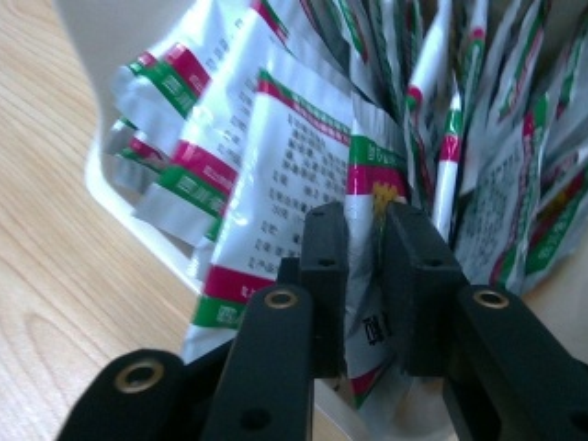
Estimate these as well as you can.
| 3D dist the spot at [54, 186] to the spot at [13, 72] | 8 cm |
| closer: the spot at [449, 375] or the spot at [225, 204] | the spot at [449, 375] |
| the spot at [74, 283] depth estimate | 17 cm |
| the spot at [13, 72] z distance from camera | 22 cm |
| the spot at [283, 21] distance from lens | 12 cm |
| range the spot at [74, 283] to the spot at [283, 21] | 13 cm |
